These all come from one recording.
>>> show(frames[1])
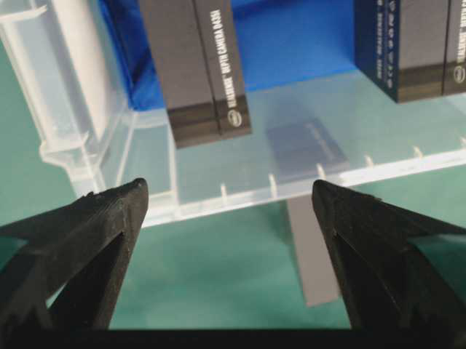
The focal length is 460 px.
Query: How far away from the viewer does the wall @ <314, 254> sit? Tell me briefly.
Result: Around 40.2 centimetres.
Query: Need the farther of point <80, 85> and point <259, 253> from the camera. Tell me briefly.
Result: Point <259, 253>, by depth.
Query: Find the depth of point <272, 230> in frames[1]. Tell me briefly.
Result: I'd estimate 49.0 centimetres.
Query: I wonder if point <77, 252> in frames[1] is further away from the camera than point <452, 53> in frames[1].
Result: no
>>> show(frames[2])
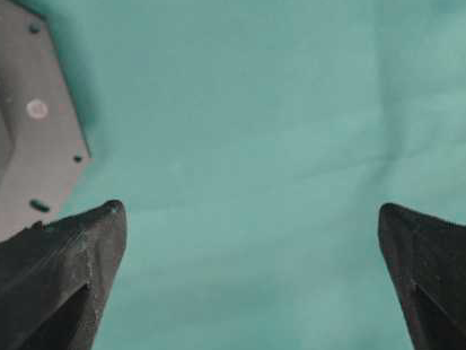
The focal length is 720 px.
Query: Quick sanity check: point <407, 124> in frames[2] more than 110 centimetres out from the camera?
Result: no
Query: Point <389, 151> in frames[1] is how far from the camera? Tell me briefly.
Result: Its depth is about 29.4 centimetres.
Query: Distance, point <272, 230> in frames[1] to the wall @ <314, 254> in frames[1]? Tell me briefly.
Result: 9.3 centimetres or so.
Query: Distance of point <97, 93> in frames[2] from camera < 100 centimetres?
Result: yes
